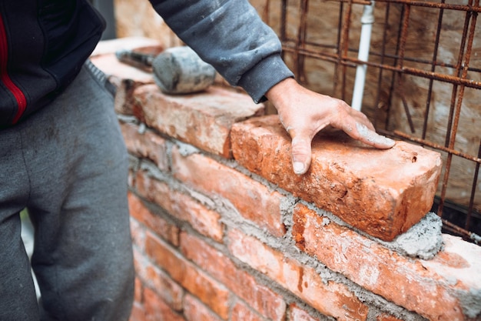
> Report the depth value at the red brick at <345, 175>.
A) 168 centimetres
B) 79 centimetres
B
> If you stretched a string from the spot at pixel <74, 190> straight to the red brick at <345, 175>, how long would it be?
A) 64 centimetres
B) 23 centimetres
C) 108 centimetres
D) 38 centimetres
D
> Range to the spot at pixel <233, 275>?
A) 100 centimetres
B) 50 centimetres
A
